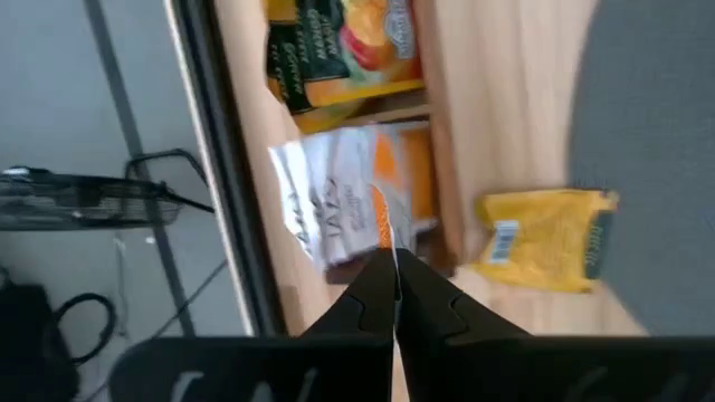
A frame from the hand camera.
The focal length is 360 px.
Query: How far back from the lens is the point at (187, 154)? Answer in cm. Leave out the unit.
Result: 127
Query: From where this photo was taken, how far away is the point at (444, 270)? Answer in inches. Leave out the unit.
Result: 7
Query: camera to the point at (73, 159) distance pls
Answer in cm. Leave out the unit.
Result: 144
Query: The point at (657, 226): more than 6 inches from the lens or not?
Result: yes
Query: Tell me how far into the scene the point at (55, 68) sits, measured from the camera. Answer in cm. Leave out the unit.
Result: 135
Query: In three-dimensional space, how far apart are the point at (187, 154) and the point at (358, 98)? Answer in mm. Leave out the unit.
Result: 1259
